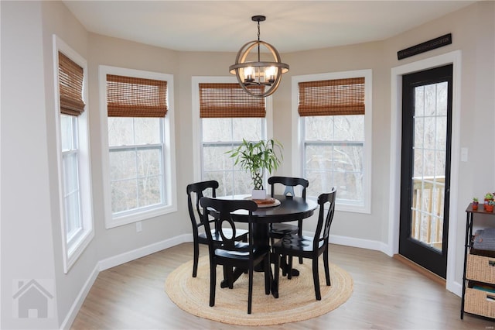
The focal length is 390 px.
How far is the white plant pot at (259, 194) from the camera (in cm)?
375.4
